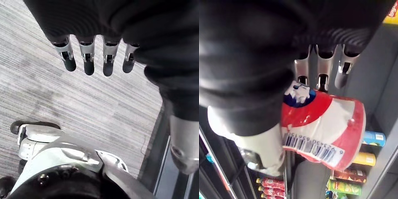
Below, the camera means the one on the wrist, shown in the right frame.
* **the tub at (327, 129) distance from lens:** 3.4 inches
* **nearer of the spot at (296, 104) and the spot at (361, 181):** The spot at (296, 104)
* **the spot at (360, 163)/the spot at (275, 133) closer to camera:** The spot at (275, 133)
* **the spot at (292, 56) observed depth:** 2.4 inches
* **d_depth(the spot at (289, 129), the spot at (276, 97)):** 1.2 inches
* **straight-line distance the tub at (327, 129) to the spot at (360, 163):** 25.6 inches
